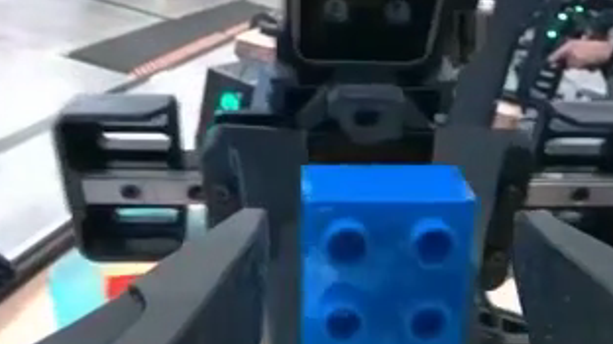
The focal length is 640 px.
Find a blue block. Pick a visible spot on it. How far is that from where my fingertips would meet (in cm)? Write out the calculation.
Where the fingertips would meet: at (403, 242), depth ≈ 11.0 cm
Blue block: at (386, 213), depth ≈ 10.6 cm
Ahead = object depth - fingertip depth = 10.6 - 11.0 = -0.4 cm
Right of the fingertips ≈ -0.3 cm
Down from the fingertips ≈ -0.5 cm
Distance = √(ahead² + right² + down²) = √((-0.4)² + (-0.3)² + (-0.5)²) = 0.7 cm
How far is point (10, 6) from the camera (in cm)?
461.7
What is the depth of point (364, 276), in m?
0.109
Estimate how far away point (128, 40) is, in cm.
448.9
